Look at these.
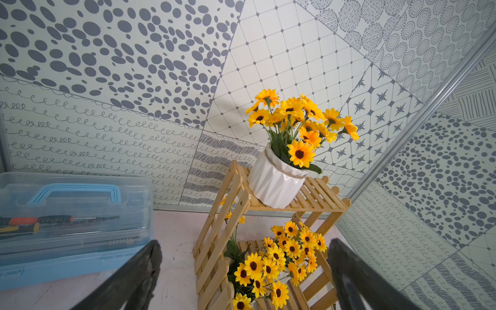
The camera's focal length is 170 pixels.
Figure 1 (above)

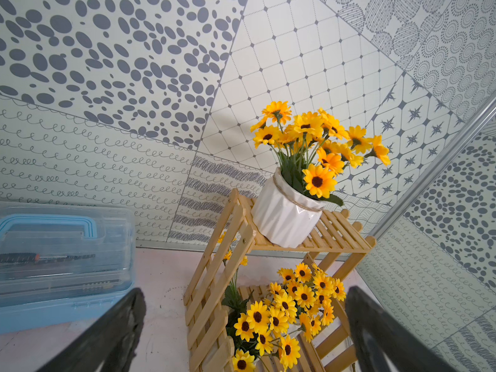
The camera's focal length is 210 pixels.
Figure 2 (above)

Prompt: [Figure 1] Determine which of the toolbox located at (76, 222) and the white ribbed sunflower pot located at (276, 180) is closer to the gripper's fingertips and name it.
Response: The white ribbed sunflower pot

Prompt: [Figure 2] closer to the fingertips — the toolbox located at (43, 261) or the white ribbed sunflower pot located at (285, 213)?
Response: The white ribbed sunflower pot

